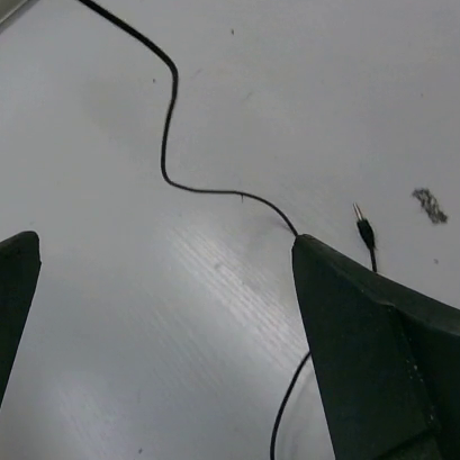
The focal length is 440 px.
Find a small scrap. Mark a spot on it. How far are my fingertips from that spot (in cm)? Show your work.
Where the fingertips would meet: pixel (163, 243), depth ≈ 14.9 cm
Small scrap: pixel (430, 204), depth ≈ 29.7 cm
Ahead = object depth − fingertip depth = 29.7 − 14.9 = 14.8 cm
Right of the fingertips ≈ 17.5 cm
Down from the fingertips ≈ -0.7 cm
Distance = √(ahead² + right² + down²) = √(14.8² + 17.5² + (-0.7)²) = 22.9 cm
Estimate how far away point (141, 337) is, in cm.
32.3
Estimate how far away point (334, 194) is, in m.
0.324
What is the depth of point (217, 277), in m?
0.325
